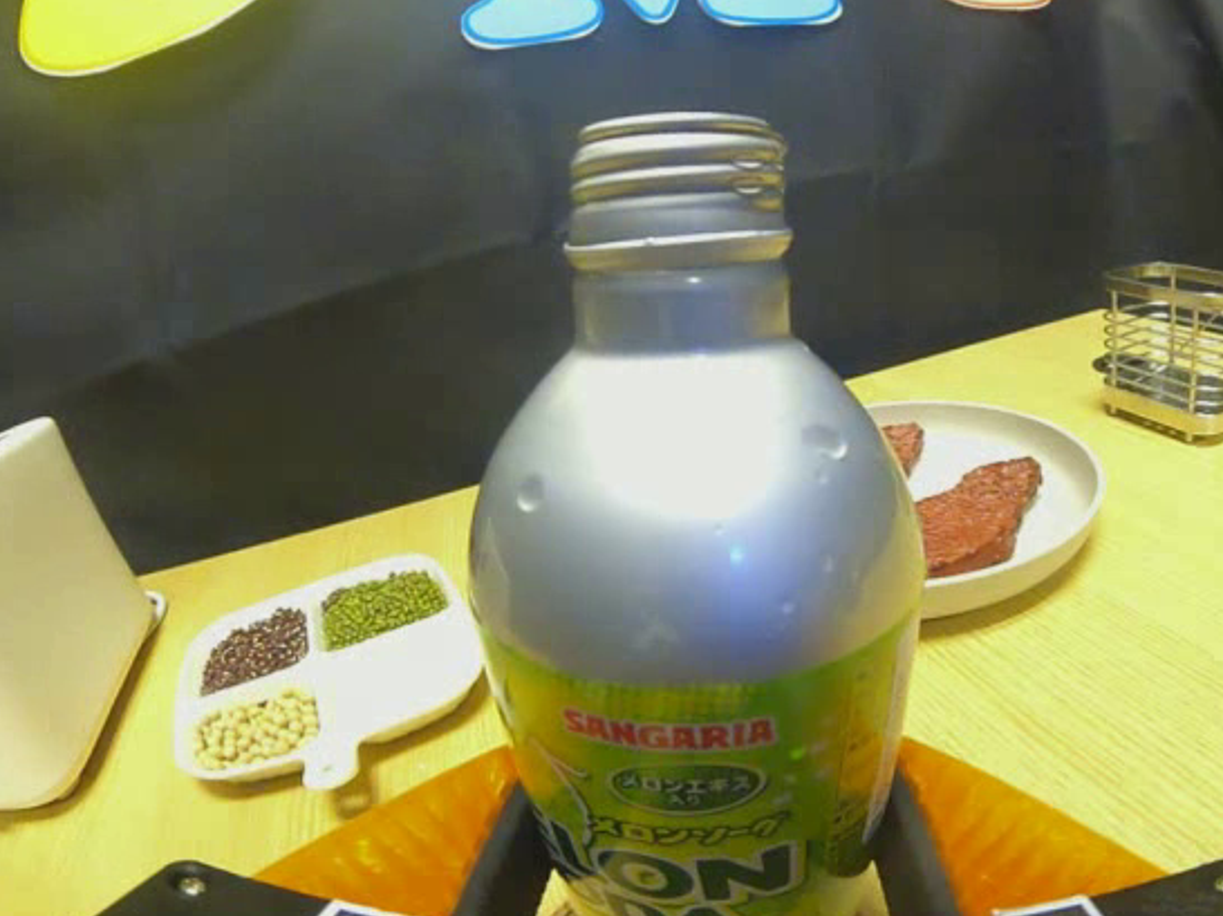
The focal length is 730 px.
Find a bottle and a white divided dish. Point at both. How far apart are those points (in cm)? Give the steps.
Bottle: at (699, 536), depth ≈ 7.8 cm
White divided dish: at (390, 681), depth ≈ 27.3 cm
Difference across the image ≈ 16.7 cm
Depth difference = 27.3 - 7.8 = 19.5 cm
Straight-line distance = √(difference across the image² + depth difference²) = √(16.7² + 19.5²) = 25.7 cm
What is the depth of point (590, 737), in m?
0.085
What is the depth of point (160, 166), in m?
0.379
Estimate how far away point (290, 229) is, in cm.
43.7
